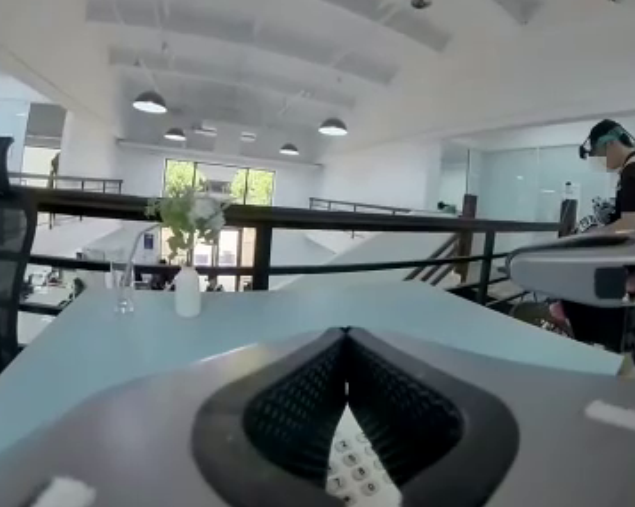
How far away does the spot at pixel (x=434, y=79) sit from the point where this was shot? About 3.39 metres.
How far away does the spot at pixel (x=442, y=72) sit from the point where this was shot? About 3.25 metres.
How far away does the spot at pixel (x=490, y=34) sit from the point where this was shot? About 2.45 metres.
How far away does the spot at pixel (x=196, y=203) sit from the point where this was shot? About 0.56 metres.
How far away does the spot at pixel (x=545, y=40) sit from the point where this was shot? About 1.84 metres.
How far away does the spot at pixel (x=198, y=40) sit from the point where this was shot? About 3.47 metres.
